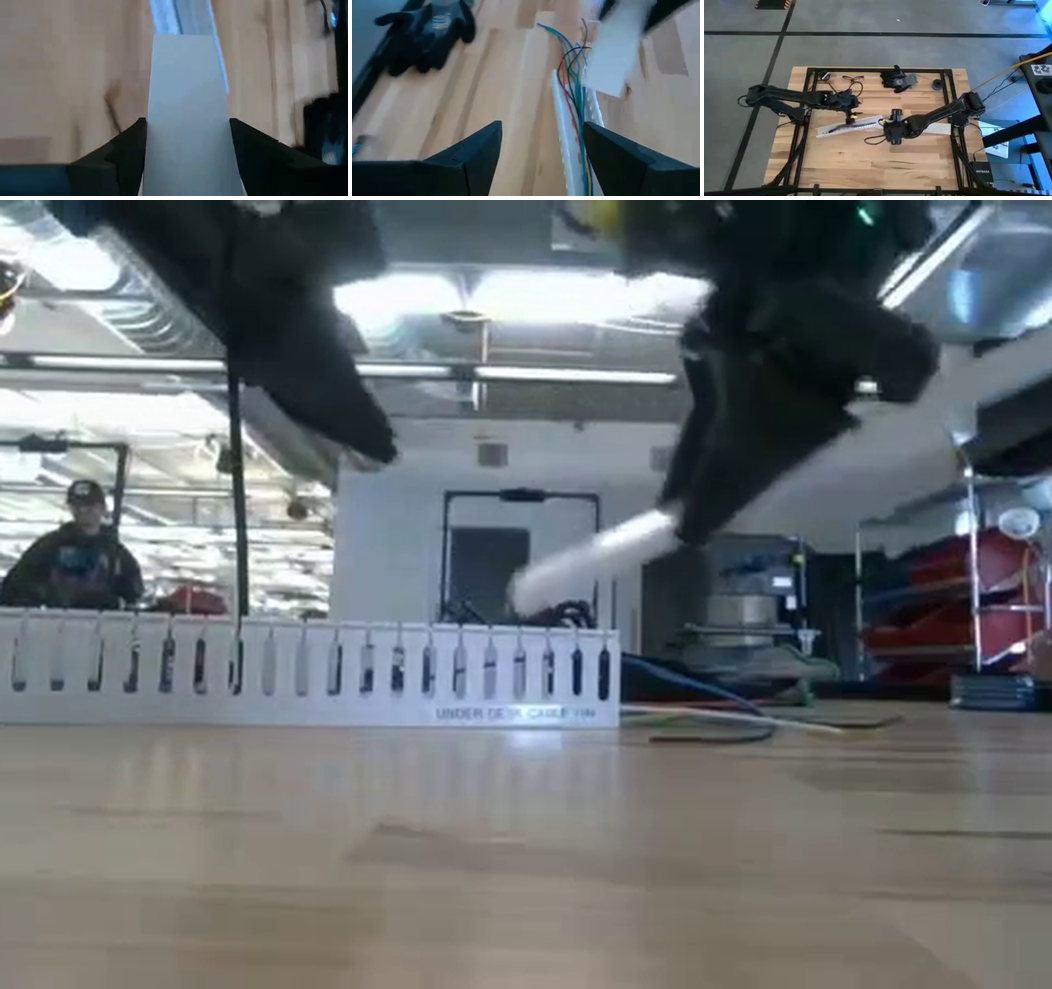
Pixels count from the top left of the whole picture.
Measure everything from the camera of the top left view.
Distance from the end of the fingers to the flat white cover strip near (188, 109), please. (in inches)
0.6 inches
